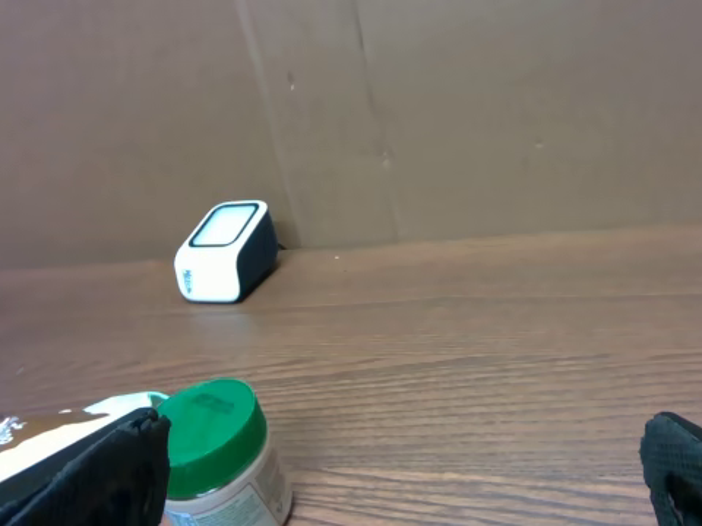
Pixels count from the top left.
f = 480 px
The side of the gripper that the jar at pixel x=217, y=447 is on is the left.
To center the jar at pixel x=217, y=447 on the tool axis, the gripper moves 4 in to the left and 5 in down.
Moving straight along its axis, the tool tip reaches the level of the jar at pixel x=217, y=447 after 4 in.
